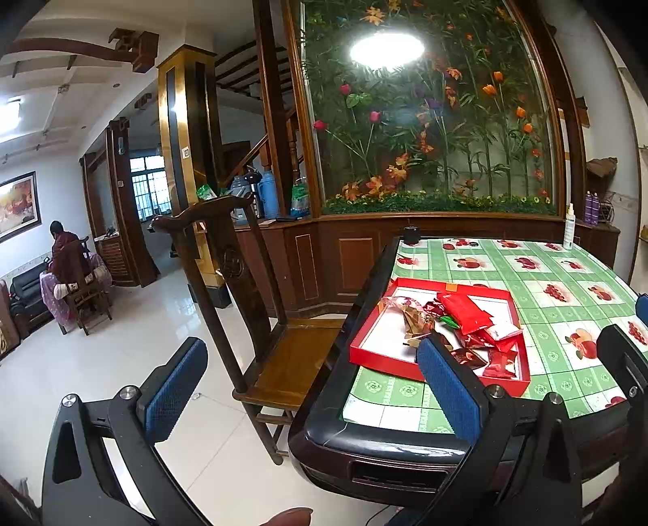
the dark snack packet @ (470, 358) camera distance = 27.9 cm
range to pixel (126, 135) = 244.3 cm
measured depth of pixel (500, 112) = 101.7 cm
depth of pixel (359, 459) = 19.5 cm
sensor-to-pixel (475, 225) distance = 129.0 cm
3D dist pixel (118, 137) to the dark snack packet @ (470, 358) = 403.3 cm
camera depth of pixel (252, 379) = 65.7 cm
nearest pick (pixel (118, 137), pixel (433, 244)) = Pixel (433, 244)
